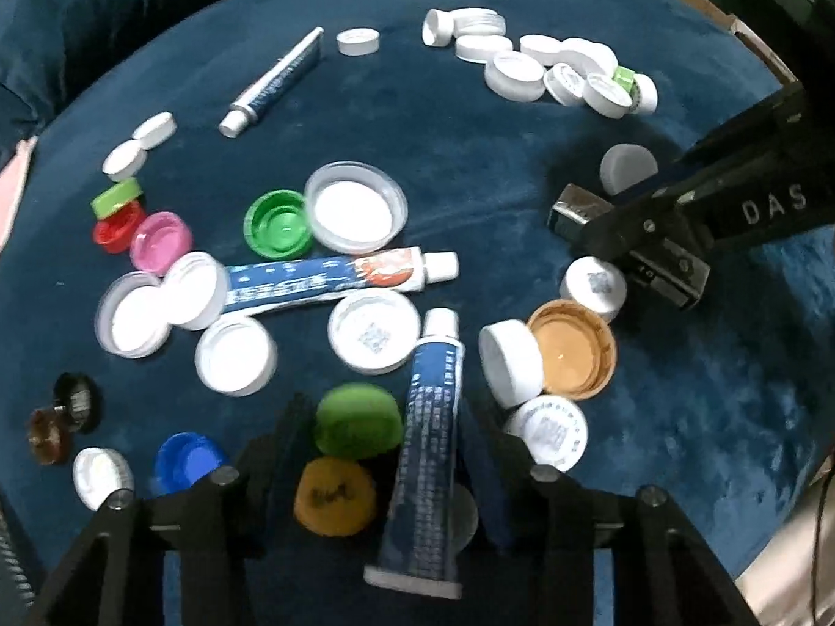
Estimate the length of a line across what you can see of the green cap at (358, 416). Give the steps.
True span: about 2.8 cm
Opposite edges: (358, 383), (358, 460)
Span in the image = 460 - 383 = 77 px
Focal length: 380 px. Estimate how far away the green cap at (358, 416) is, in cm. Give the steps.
Distance from the camera = focal length * true span / span in the image = 380 * 2.8 / 77 = 13.8 cm
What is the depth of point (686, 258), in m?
0.13
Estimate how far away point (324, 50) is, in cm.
23.9
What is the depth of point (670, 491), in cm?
11.2
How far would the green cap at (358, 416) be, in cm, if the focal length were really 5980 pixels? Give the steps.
Distance from the camera = focal length * true span / span in the image = 5980 * 2.8 / 77 = 217.5 cm
